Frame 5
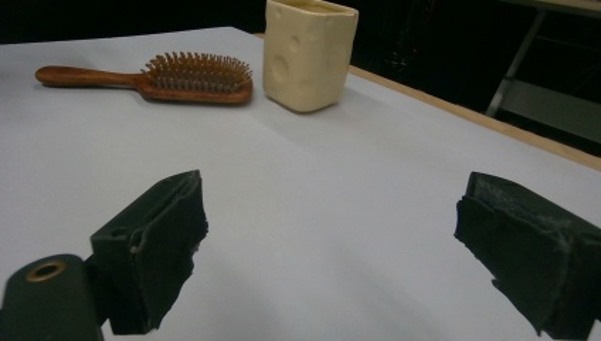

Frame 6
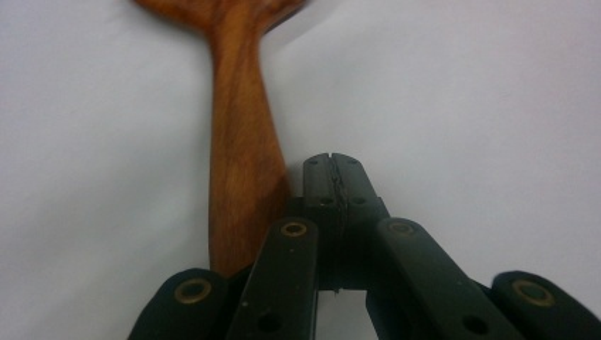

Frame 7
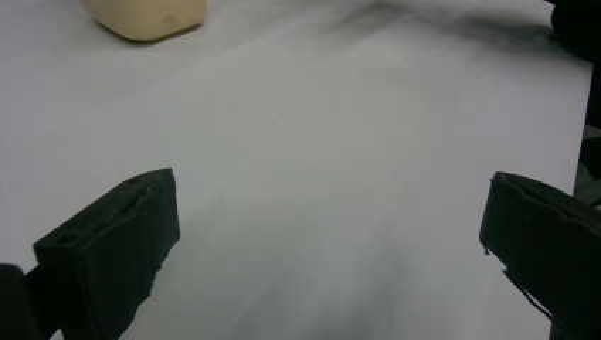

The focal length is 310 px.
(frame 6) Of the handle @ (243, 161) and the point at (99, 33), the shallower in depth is the handle @ (243, 161).
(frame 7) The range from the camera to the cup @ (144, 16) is 234 mm.
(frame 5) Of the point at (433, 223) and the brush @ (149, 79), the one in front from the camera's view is the point at (433, 223).
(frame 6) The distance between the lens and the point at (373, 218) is 78 mm.
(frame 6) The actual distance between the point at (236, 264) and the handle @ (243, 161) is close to 31 mm.
